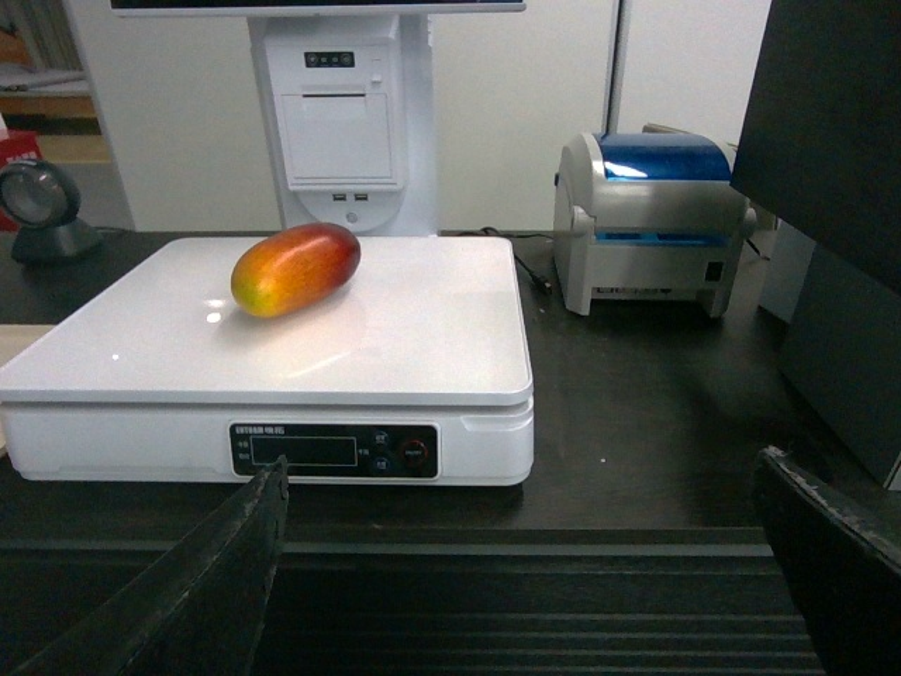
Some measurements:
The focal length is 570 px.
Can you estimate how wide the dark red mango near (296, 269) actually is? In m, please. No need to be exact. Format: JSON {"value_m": 0.06}
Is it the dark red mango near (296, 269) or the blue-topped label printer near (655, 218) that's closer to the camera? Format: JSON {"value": "dark red mango"}
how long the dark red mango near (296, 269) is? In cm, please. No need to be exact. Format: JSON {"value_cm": 11}
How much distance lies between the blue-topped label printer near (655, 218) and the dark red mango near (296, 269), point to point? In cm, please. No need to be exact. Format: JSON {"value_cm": 36}
